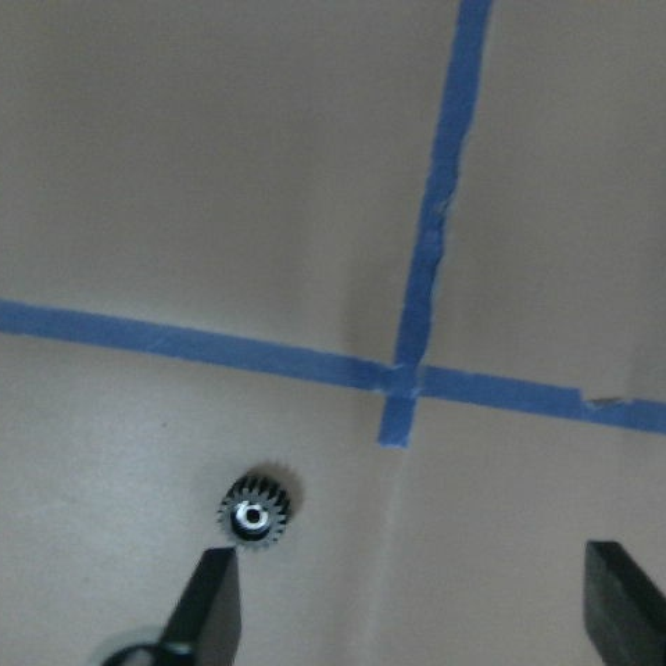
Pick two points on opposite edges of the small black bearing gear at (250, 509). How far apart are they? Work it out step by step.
True size ≈ 2.1 cm
Edge pixels: (225, 496), (284, 526)
Size in pixels = sqrt((284 - 225)^2 + (526 - 496)^2) = 66 px
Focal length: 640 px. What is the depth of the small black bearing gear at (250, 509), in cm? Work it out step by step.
Depth = focal length * true size / size in pixels = 640 * 2.1 / 66 = 20.4 cm
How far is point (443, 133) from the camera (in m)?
0.187
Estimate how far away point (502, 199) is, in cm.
18.9
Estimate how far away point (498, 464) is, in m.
0.203
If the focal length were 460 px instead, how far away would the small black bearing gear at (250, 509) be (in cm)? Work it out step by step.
Depth = focal length * true size / size in pixels = 460 * 2.1 / 66 = 14.6 cm
